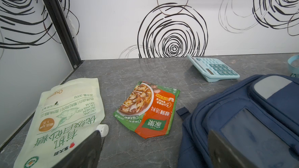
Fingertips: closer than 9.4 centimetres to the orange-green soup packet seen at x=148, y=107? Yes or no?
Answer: no
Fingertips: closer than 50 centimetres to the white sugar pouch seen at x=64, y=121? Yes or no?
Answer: yes
